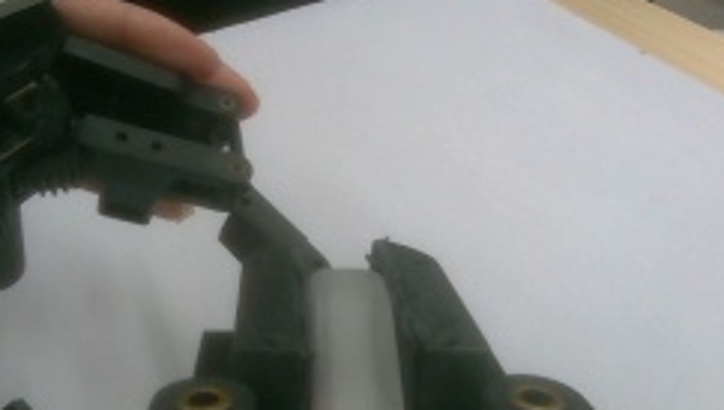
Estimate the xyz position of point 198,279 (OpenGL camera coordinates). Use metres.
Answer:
(-0.082, -0.038, -0.317)

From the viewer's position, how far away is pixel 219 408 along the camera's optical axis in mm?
68

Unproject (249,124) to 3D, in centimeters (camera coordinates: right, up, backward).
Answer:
(-7.4, 5.2, -42.0)

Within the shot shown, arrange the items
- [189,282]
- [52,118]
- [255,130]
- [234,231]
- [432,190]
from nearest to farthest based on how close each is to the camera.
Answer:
1. [52,118]
2. [234,231]
3. [189,282]
4. [432,190]
5. [255,130]

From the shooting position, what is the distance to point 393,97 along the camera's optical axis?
0.44m

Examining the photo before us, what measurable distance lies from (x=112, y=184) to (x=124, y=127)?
16 millimetres

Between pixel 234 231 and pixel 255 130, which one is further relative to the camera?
pixel 255 130

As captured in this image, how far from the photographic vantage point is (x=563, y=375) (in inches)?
10.94

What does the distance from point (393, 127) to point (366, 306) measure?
1.085ft

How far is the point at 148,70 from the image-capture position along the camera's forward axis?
190 mm

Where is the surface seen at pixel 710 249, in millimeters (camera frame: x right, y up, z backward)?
(166, -23, -335)

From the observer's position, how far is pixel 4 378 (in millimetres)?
271

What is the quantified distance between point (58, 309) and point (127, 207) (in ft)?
0.51

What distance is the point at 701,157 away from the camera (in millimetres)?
390

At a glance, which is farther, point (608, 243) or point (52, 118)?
point (608, 243)

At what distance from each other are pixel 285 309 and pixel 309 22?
47.0 cm

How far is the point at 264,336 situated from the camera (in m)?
0.08

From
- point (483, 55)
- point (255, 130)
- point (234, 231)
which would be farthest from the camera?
point (483, 55)

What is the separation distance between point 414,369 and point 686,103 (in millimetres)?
408

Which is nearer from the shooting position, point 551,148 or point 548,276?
point 548,276

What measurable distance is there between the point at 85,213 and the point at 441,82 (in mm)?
248

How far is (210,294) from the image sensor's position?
0.31 meters

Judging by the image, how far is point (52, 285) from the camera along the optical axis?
1.028 ft
